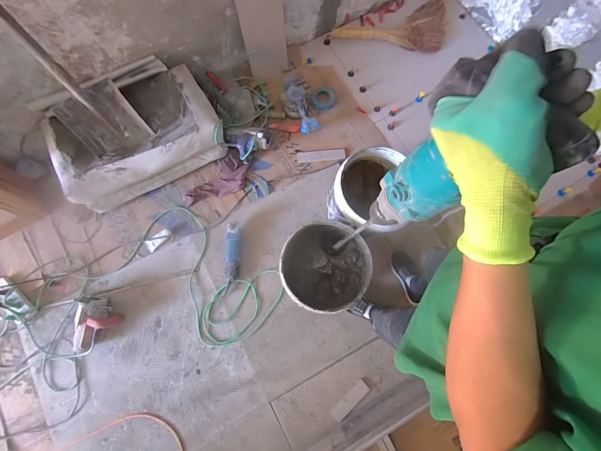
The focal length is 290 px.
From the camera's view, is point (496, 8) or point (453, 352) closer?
point (453, 352)

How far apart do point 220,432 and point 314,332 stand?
504 millimetres

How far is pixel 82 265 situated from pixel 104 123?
579 mm

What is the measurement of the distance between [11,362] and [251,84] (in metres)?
1.502

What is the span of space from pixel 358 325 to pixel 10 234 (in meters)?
1.454

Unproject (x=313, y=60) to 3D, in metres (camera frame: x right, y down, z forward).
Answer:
(0.070, -0.879, 1.518)

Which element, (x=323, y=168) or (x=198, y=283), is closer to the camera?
(x=198, y=283)

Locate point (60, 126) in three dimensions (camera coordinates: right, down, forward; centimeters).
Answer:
(-86.9, -35.7, 103.4)

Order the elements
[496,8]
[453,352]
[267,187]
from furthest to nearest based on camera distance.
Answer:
[496,8], [267,187], [453,352]

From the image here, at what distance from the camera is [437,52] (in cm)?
155.3

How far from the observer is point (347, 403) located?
110.3 cm

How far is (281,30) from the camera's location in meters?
1.367

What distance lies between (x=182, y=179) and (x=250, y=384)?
920 mm

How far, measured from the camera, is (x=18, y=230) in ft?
3.735

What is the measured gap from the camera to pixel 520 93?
0.617 ft

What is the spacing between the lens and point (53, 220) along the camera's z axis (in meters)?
1.186

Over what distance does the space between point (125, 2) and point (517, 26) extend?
1790 millimetres

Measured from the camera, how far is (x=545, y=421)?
8.57 inches

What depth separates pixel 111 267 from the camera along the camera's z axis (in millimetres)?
1191

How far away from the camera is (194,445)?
1.054 metres

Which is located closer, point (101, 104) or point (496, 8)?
point (101, 104)

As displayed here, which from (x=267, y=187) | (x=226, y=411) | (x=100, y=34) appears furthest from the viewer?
(x=267, y=187)

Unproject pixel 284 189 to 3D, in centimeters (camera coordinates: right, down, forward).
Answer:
(-7.5, -16.9, 134.3)
